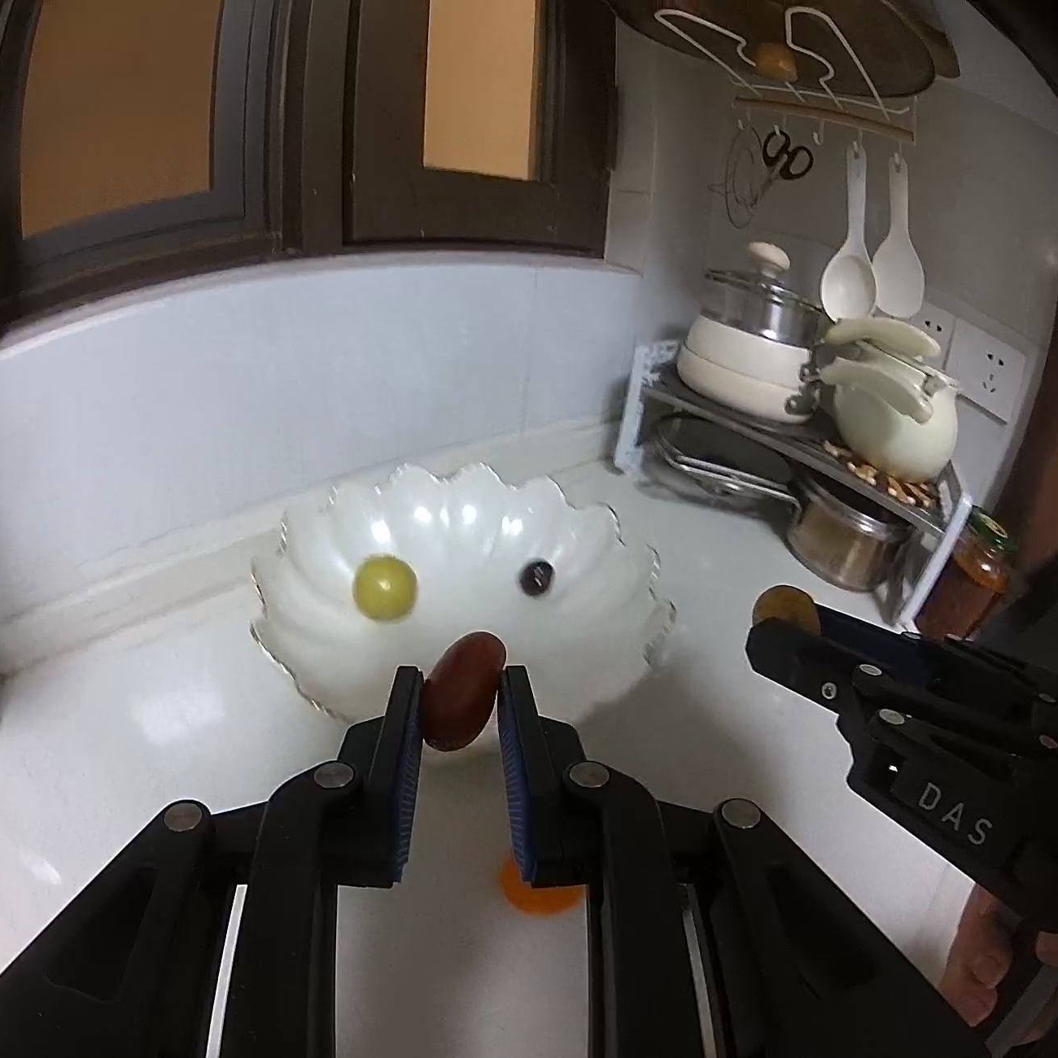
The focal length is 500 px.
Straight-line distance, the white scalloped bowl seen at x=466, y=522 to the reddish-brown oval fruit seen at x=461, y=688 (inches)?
13.0 in

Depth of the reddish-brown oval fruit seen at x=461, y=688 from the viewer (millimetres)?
115 mm

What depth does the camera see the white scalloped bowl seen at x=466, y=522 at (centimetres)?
43.9 cm

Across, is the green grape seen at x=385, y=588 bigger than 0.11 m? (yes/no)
no

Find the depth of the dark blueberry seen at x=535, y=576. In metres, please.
0.391 m

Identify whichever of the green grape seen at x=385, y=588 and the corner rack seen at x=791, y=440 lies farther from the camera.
the corner rack

